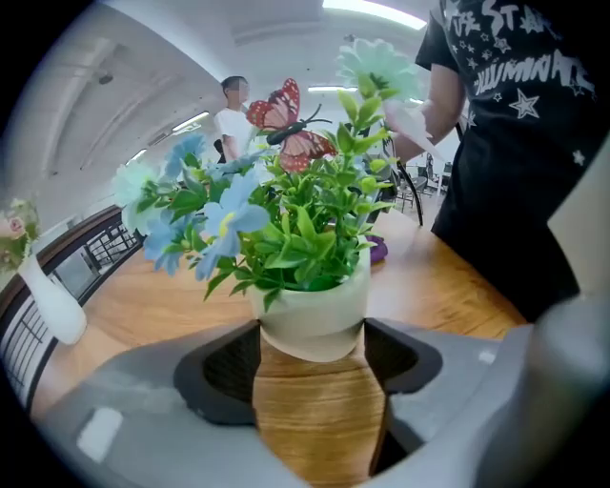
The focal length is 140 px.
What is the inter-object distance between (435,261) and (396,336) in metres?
0.19

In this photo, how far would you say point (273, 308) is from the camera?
0.10 metres

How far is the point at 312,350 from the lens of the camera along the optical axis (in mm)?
103

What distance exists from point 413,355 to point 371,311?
86 mm

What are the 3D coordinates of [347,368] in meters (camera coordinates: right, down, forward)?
(0.032, 0.099, 0.094)

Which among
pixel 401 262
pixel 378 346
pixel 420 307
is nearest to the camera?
pixel 378 346

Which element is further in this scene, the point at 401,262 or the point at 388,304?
the point at 401,262

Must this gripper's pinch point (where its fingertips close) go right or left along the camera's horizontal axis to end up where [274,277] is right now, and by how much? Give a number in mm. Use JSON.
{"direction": "left", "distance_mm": 31}

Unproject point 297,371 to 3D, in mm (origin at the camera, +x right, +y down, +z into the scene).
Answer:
(-8, 103, 96)

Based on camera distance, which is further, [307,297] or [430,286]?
[430,286]

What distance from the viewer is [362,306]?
100 millimetres

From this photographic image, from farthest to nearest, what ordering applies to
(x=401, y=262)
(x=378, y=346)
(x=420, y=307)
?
1. (x=401, y=262)
2. (x=420, y=307)
3. (x=378, y=346)

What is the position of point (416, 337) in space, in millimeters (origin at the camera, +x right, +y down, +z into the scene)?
(63, 53, 62)

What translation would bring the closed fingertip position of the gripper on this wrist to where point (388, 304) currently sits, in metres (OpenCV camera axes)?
(0.081, 0.011, 0.030)

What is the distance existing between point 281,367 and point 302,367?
1.8 cm

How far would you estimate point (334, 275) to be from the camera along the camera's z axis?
96 mm

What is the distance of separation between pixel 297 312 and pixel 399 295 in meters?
0.13

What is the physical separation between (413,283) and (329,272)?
0.458ft

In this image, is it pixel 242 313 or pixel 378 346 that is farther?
pixel 242 313

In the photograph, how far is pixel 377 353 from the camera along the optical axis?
85 millimetres

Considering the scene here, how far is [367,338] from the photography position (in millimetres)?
98

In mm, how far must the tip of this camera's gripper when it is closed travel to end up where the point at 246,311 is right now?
93

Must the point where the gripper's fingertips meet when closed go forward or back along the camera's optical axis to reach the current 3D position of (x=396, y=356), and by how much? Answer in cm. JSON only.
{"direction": "back", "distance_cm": 4.3}

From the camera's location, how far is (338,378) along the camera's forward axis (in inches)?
3.45

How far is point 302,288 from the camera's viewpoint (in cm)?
9.5

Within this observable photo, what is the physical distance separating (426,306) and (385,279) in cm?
6.0

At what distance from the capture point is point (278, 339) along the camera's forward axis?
105 millimetres
